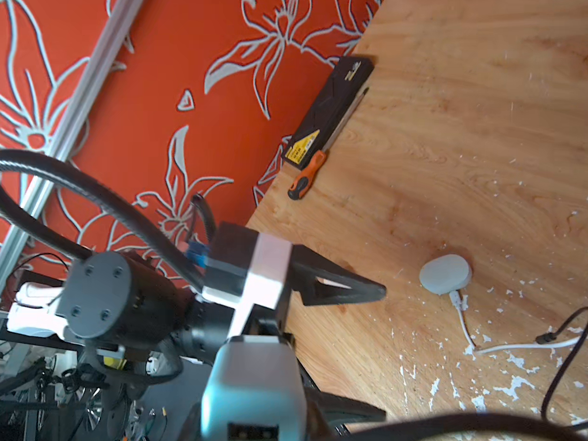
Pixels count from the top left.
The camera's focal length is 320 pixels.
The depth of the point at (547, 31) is 51.4 centimetres.
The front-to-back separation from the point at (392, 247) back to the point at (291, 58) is 22.7 centimetres.
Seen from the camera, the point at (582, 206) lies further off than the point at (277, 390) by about 33.1 centimetres.
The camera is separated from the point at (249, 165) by 79.6 centimetres.
